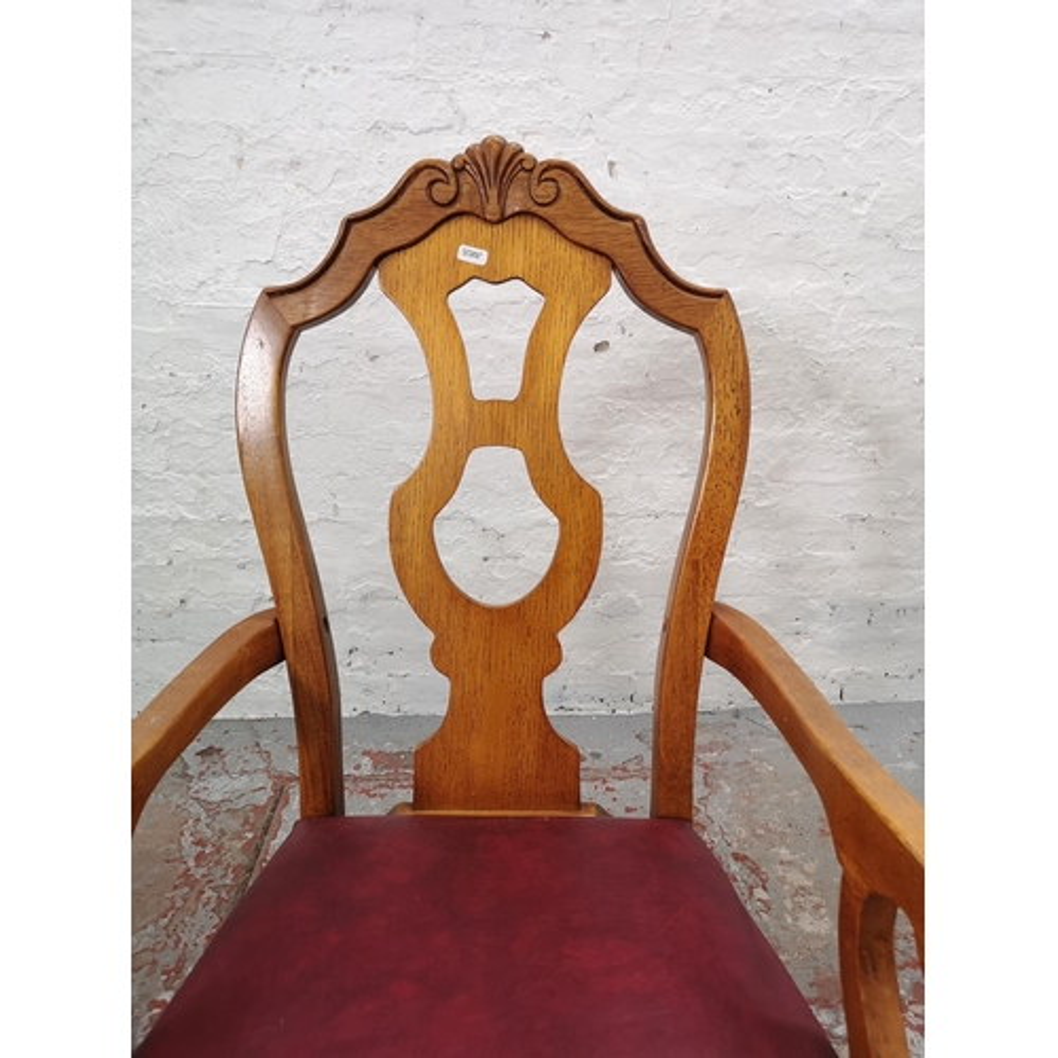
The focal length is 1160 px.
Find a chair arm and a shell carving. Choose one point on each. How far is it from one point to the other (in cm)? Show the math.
Chair arm: at (832, 769), depth ≈ 79.0 cm
Shell carving: at (491, 178), depth ≈ 101.4 cm
Offset in the image plane ≈ 52.8 cm
Depth offset = 101.4 - 79.0 = 22.4 cm
Distance = sqrt(offset in the image plane^2 + depth offset^2) = sqrt(52.8^2 + 22.4^2) = 57.4 cm
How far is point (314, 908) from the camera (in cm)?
89.0
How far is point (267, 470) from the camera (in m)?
1.004
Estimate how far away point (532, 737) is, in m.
1.064
